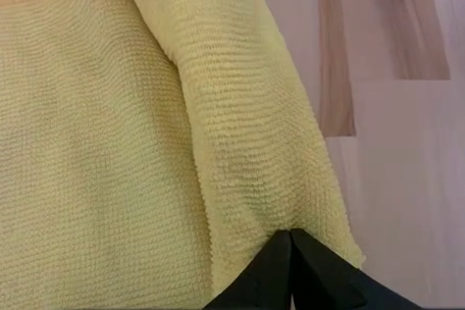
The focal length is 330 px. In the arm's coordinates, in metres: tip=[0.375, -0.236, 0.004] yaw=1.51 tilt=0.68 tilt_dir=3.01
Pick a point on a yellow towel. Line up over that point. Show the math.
Yellow towel: at (279, 216)
Where the gripper would land: (284, 248)
Offset right in the image: about -0.003 m
Offset up in the image: about 0.009 m
Image right, in the arm's axes = (cos(yaw), sin(yaw)) = (cos(1.51), sin(1.51)) = (0.061, 0.998)
Image up, in the arm's axes = (-sin(yaw), cos(yaw)) = (-0.998, 0.061)
Move = offset right * image right + offset up * image up = -0.003 * (0.061, 0.998) + 0.009 * (-0.998, 0.061) = (-0.009, -0.002) m
New position = tip + move = (0.375, -0.236) + (-0.009, -0.002) = (0.366, -0.238) m
Length of the move = sqrt((-0.009)^2 + (-0.002)^2) = 0.009 m
Lined up already (within 0.02 m)? 0.009 < 0.02, so yes
